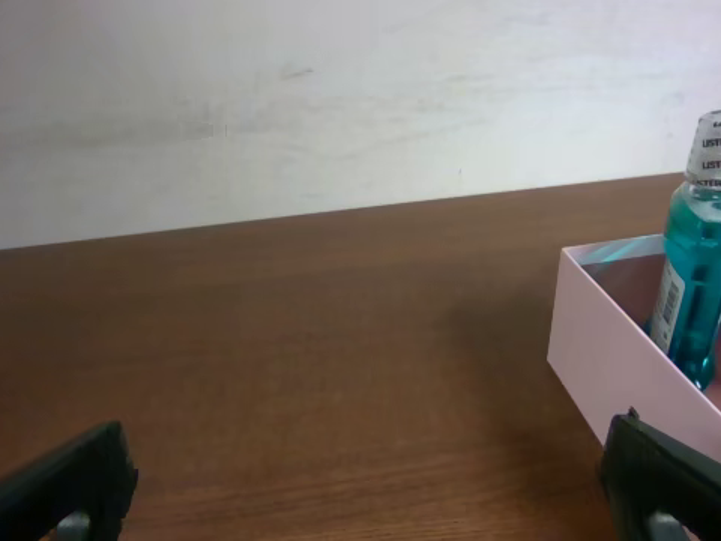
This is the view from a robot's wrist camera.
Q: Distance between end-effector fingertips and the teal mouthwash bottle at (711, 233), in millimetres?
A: 227
